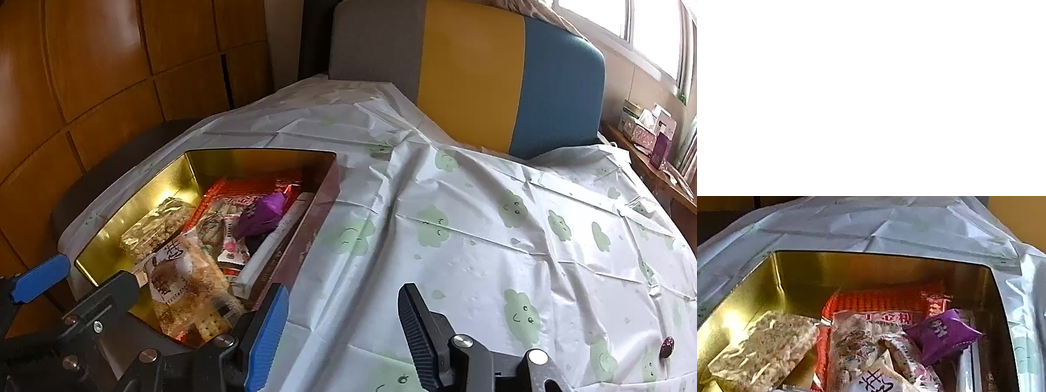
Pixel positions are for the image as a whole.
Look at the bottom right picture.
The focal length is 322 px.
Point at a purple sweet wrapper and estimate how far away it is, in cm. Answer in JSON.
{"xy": [943, 333], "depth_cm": 26.8}
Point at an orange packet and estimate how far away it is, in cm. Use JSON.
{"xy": [888, 299], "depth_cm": 37.7}
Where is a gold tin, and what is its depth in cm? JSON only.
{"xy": [762, 293], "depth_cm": 37.6}
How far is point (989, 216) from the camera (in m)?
0.898
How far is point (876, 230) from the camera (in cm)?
54.6
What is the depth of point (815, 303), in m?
0.384
